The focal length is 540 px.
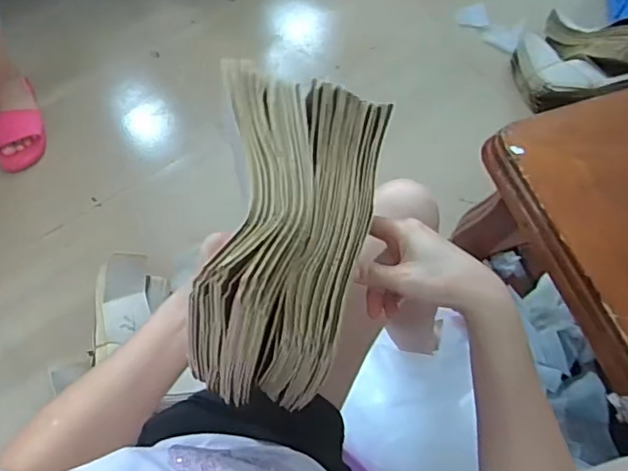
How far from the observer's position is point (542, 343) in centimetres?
89.0

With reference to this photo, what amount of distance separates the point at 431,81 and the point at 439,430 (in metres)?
0.98

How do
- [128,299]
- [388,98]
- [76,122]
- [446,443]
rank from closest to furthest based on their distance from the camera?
1. [446,443]
2. [128,299]
3. [76,122]
4. [388,98]

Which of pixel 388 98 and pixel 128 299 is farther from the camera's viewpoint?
pixel 388 98

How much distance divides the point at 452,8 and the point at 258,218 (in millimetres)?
1237

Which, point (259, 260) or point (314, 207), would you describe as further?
point (314, 207)

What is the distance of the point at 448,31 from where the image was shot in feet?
4.66

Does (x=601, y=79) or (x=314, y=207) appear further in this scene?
(x=601, y=79)

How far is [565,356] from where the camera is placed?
2.871 ft

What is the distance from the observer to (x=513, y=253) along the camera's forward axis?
989 millimetres

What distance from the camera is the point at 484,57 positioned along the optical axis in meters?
1.36

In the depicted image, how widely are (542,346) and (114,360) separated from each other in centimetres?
70.5

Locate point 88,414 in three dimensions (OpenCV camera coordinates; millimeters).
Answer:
(-180, 143, 421)

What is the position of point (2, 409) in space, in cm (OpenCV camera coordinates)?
(-54.8, 30.5, 92.0)

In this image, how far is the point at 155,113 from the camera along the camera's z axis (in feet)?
3.97

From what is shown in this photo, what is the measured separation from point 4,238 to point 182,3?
2.469ft

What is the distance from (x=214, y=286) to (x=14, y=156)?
3.183 ft

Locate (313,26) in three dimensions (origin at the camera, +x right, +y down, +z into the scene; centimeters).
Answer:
(-0.3, -54.6, 140.4)

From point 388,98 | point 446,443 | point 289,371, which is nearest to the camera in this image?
point 289,371

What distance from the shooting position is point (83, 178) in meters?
1.12

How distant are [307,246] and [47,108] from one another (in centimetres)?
105.4

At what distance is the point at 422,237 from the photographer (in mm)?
426

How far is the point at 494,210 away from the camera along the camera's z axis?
79.0 centimetres
